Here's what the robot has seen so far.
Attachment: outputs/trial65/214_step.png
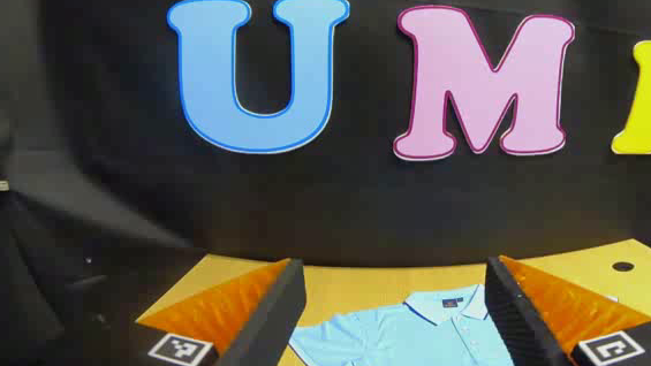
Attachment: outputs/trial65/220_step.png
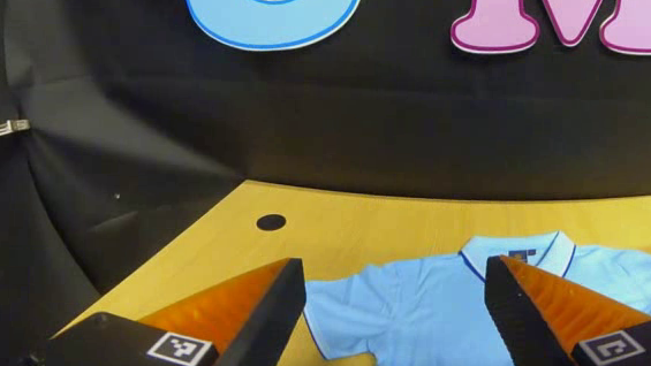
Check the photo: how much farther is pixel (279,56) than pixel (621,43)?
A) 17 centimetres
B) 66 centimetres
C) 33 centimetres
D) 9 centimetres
A) 17 centimetres

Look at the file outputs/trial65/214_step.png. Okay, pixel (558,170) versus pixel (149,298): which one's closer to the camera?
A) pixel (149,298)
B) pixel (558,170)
B) pixel (558,170)

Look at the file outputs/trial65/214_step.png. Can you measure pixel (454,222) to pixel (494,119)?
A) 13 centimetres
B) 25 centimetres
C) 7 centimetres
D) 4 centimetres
B) 25 centimetres

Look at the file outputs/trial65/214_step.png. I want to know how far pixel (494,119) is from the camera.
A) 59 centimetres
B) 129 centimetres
A) 59 centimetres

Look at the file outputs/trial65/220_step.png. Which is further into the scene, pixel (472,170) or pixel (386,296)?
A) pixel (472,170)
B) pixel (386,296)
A) pixel (472,170)

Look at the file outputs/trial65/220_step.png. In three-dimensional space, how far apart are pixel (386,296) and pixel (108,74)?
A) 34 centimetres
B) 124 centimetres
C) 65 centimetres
C) 65 centimetres

